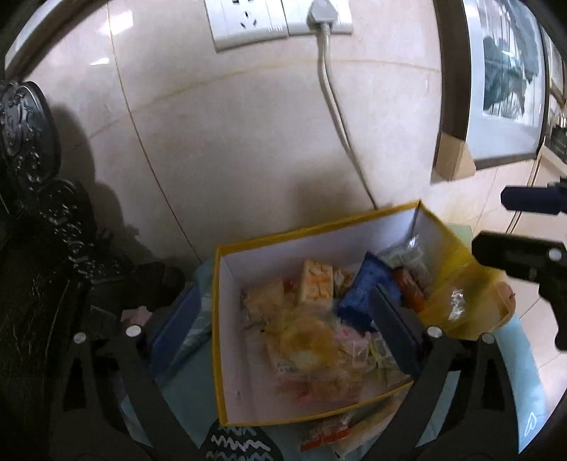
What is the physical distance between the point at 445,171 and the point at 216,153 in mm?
387

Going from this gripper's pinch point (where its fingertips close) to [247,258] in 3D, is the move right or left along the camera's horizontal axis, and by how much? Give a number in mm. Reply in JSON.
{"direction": "left", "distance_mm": 50}

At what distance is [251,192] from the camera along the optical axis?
0.311 meters

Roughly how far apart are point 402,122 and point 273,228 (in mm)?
273

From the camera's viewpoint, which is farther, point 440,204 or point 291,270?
point 440,204

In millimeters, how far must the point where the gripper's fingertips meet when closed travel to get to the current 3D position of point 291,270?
211

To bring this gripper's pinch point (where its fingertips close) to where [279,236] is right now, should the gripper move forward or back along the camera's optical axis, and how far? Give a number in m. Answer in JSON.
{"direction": "forward", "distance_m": 0.165}

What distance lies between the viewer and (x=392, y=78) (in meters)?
0.226

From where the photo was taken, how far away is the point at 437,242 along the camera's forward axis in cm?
26.3

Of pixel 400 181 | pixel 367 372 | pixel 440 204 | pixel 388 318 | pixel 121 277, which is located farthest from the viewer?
pixel 440 204

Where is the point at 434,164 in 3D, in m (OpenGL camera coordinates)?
(0.292, 0.119, -0.331)

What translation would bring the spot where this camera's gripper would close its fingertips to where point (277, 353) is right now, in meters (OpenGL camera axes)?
(-0.006, -0.114, -0.097)

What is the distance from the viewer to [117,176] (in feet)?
0.806

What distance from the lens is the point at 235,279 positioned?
33.1cm

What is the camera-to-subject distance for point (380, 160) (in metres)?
0.311

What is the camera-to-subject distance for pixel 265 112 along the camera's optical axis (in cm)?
24.2

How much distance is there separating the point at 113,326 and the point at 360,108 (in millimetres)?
516

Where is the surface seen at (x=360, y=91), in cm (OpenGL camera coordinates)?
(10.4, 18.0, -23.7)

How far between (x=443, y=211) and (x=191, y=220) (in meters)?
0.540

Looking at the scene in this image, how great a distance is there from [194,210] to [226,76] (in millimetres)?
197

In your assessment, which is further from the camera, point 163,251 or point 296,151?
point 163,251

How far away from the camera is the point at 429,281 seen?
0.850 ft

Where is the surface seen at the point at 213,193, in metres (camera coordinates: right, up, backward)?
(-0.098, 0.048, -0.300)

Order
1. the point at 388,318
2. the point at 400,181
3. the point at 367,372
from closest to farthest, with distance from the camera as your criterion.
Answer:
the point at 388,318 < the point at 367,372 < the point at 400,181

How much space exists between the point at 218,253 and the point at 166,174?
0.433 ft

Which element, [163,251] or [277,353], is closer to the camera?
[277,353]

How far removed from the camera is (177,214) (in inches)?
12.19
